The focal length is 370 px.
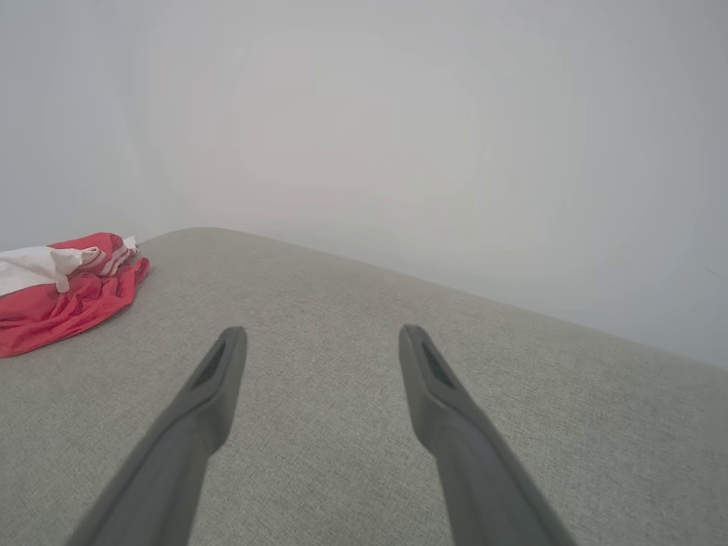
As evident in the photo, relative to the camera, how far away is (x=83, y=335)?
1.153 ft

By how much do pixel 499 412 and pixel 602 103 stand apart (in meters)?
0.344

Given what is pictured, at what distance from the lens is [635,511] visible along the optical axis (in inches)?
8.84

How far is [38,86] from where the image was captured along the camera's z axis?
0.671 m

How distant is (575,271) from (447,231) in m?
0.165

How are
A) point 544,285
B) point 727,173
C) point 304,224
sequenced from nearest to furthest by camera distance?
point 727,173 → point 544,285 → point 304,224

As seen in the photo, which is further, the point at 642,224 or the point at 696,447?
the point at 642,224

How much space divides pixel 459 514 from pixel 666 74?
1.569 feet

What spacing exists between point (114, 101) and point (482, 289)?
0.884m

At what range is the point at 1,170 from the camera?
659 mm

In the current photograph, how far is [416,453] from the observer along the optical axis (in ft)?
0.810

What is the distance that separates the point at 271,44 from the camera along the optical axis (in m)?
0.541

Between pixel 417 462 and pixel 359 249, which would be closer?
pixel 417 462

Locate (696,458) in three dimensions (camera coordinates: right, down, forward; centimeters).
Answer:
(21.0, 11.7, 25.6)

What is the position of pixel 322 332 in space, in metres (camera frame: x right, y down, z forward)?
(-0.038, 0.055, 0.344)

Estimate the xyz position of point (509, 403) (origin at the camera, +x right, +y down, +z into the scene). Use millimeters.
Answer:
(104, 94, 285)

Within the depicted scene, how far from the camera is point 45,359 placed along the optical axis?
32.6 centimetres

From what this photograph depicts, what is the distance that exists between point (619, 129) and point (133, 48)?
0.819 meters

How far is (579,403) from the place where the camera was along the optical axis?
0.944 feet

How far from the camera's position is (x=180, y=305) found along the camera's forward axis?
388mm

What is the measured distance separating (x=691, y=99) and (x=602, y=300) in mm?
235

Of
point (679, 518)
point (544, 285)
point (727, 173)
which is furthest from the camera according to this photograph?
point (544, 285)
